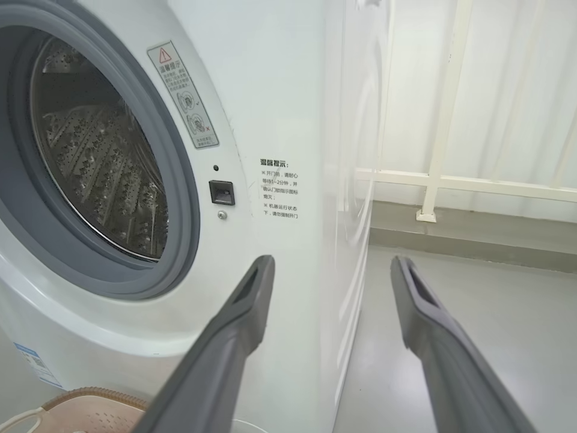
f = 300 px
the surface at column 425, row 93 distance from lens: 1.06 m.
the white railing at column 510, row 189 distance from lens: 1.00 m.
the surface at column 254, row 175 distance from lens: 0.24 m.
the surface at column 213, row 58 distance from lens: 0.22 m.
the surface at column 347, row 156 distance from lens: 0.29 m.
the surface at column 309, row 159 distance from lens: 0.22 m.
